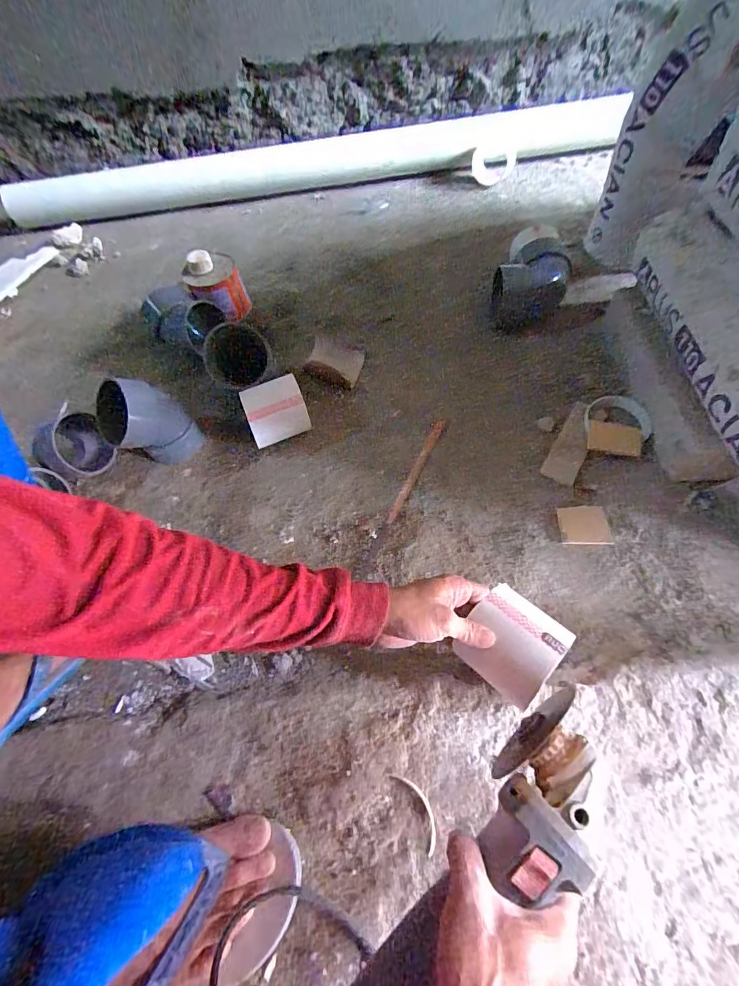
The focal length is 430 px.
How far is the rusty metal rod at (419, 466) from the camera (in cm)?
62.2
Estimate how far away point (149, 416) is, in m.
0.583
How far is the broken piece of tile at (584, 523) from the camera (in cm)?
56.3
